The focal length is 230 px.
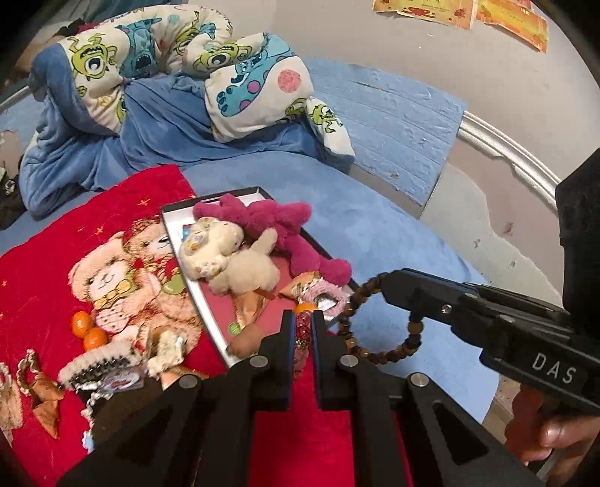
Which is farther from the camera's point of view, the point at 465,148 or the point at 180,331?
the point at 465,148

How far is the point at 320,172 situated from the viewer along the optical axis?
2.179 feet

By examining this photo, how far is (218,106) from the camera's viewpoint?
0.55m

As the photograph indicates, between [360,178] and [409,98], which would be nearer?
[409,98]

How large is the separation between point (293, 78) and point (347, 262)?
61.2 cm

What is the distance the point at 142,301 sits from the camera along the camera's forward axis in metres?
0.27

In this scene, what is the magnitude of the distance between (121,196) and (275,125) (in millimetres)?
542

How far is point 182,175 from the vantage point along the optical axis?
1.768 feet

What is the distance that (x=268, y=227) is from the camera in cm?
32.3

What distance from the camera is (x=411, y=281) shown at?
0.354 ft

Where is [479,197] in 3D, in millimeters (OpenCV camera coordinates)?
(535, -176, 518)

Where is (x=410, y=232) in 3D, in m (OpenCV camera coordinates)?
(0.268, -0.058, 0.517)

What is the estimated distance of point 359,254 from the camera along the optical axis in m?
0.42

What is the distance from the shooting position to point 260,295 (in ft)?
0.91

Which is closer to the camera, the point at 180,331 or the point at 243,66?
the point at 180,331

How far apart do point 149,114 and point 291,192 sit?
523 mm

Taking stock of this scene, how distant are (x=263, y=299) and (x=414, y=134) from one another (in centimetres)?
67.8

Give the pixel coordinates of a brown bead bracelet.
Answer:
[378, 318]

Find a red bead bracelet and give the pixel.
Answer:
[302, 331]
